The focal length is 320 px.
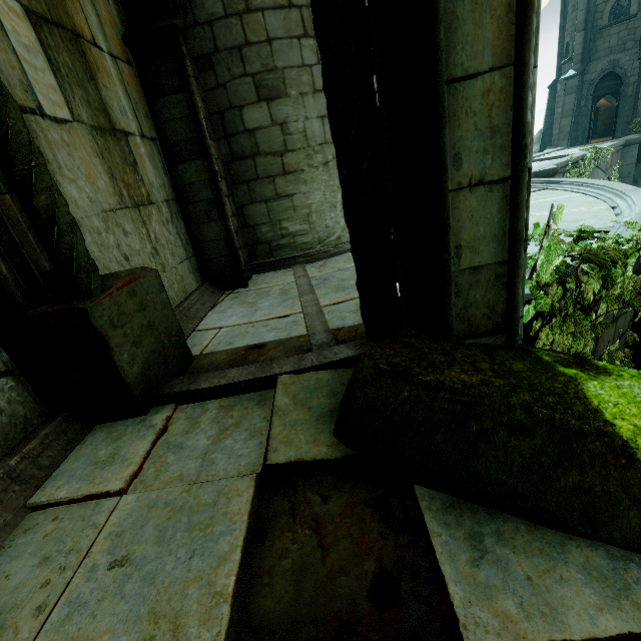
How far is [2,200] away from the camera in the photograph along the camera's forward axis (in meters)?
2.00

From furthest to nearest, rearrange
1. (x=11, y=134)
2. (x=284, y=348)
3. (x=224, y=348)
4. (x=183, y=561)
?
(x=224, y=348) > (x=284, y=348) > (x=11, y=134) > (x=183, y=561)

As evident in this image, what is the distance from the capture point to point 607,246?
2852mm

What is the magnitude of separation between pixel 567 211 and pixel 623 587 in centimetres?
662

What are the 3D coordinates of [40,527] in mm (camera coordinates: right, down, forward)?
(-1511, 1116, 1729)

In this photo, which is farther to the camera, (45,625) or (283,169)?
(283,169)

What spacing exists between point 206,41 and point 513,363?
21.1 feet

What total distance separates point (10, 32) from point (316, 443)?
417 centimetres

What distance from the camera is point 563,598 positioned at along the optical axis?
108 centimetres

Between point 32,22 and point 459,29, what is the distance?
12.7 feet

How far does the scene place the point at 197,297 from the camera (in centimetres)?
499

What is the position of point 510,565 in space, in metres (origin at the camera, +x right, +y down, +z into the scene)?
(0.70, 0.91, 1.19)

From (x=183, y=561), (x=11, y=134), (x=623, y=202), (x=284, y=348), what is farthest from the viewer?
(x=623, y=202)

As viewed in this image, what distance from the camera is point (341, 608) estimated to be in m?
1.18

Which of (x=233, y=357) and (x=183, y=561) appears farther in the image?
(x=233, y=357)

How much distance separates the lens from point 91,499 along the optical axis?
6.01ft

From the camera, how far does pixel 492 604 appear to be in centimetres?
110

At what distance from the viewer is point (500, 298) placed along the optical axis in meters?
2.12

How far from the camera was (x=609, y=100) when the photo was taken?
69.3ft

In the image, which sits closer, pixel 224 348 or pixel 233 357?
pixel 233 357

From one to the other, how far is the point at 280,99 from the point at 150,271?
433 cm

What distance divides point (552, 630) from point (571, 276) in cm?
255

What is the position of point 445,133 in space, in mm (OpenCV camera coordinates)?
(665, -997, 1710)
